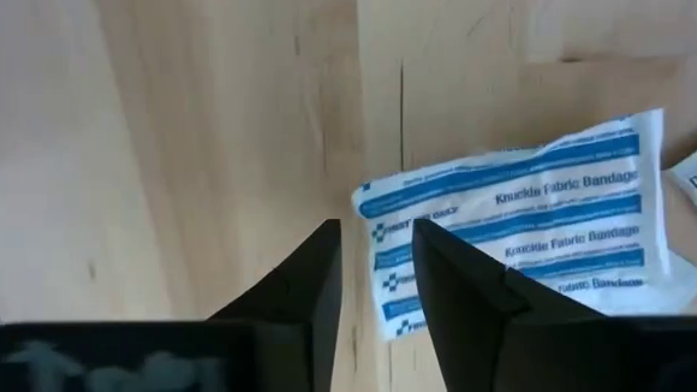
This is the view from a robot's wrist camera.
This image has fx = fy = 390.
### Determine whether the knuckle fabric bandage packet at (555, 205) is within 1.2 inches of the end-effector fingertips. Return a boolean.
False

